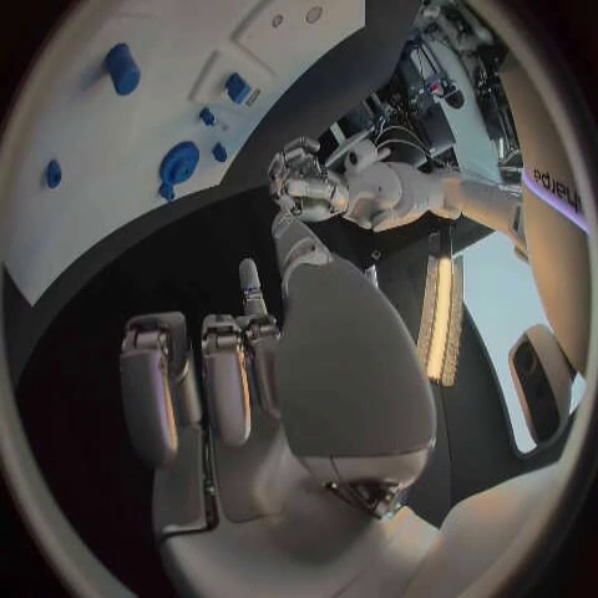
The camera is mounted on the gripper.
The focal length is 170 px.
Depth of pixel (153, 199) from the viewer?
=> Around 192 millimeters.
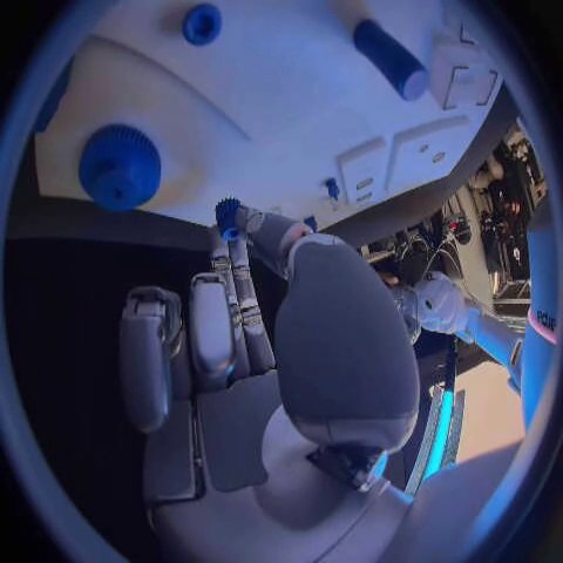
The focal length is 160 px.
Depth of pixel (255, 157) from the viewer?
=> Around 115 millimeters.
